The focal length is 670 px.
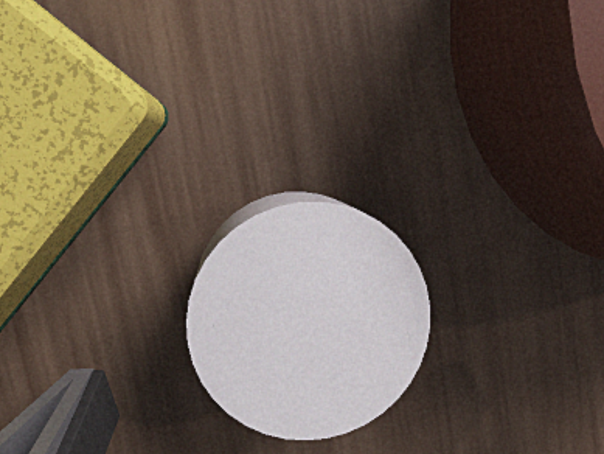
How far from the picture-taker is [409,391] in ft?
0.458

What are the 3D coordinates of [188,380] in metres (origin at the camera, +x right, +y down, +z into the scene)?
(-0.022, 0.030, 0.135)

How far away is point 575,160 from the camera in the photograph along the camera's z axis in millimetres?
98

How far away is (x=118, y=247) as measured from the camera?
0.428 feet

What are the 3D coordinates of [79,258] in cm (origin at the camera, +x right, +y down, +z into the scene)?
(-4.1, 0.6, 13.0)

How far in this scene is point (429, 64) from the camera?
133 mm

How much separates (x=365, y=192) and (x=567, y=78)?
52 mm

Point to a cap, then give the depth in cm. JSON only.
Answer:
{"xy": [306, 316], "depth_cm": 10.8}

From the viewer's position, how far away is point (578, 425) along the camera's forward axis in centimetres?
14.5

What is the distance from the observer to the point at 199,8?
0.127 metres

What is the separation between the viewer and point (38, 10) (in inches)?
3.67

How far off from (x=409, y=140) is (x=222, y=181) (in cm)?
3.8

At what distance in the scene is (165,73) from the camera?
128 mm
